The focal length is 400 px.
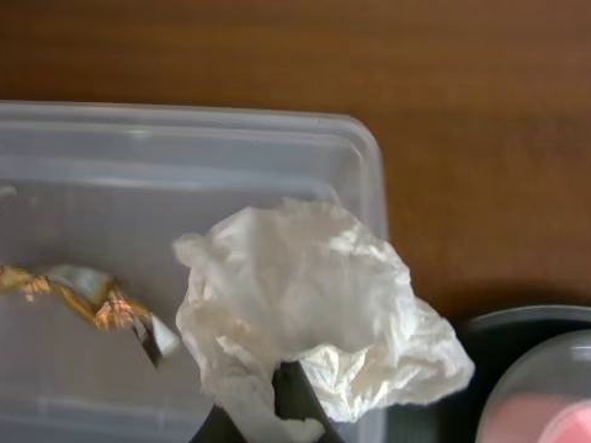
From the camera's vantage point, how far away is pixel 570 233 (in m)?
0.320

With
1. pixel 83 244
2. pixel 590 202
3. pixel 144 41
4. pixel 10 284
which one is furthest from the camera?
pixel 144 41

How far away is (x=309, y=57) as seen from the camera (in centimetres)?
35.2

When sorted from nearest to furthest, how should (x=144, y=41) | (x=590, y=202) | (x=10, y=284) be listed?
(x=10, y=284) → (x=590, y=202) → (x=144, y=41)

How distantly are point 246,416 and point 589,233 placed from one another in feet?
1.146

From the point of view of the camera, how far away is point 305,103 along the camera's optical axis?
13.44 inches

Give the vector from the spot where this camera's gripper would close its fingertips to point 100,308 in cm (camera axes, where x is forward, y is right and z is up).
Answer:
(17.5, -12.9, -2.7)

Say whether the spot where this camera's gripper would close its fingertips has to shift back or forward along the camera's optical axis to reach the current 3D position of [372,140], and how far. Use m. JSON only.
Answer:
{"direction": "forward", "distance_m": 0.121}

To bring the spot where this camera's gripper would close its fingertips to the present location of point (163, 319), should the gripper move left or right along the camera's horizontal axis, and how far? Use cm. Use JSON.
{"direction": "left", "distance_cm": 9.1}

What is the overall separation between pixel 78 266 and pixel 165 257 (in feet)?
0.221

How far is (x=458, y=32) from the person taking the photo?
0.362 meters

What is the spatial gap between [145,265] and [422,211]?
0.219 m

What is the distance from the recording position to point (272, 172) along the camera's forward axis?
303mm

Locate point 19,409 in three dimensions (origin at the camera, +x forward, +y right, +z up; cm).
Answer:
(27.3, -19.9, -13.5)

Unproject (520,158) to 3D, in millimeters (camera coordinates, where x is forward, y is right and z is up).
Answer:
(334, 182, 52)

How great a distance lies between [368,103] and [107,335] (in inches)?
10.94

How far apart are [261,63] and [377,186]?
198 millimetres

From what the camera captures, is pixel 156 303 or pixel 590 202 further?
pixel 590 202

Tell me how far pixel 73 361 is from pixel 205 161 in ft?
0.575

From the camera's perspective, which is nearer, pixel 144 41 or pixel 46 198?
pixel 46 198

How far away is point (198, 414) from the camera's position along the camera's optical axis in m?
0.275

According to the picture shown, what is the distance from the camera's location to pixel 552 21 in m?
0.367

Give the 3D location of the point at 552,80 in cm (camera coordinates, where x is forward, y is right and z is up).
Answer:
(35.2, 21.9, 12.1)

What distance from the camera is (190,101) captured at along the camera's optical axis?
33.9 centimetres

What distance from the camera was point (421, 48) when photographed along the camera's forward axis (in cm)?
35.7

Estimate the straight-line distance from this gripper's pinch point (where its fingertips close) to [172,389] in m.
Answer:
0.216

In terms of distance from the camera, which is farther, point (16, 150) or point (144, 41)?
point (144, 41)
